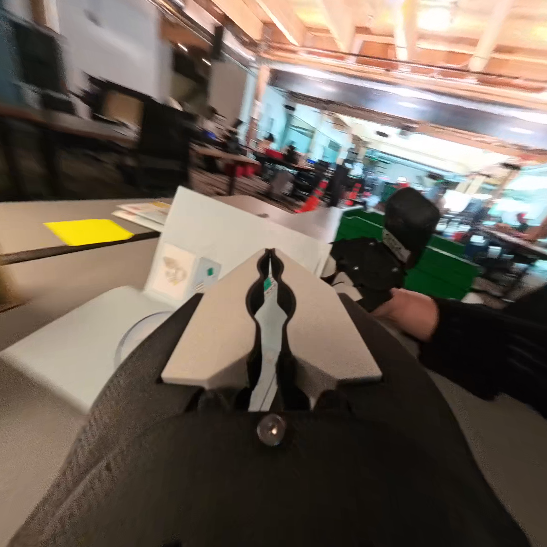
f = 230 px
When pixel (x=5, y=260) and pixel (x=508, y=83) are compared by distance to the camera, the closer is pixel (x=5, y=260).
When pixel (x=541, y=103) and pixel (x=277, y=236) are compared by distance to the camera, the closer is pixel (x=277, y=236).
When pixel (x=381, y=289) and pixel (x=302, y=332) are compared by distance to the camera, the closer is pixel (x=302, y=332).
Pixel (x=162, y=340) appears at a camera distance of 0.075 m.
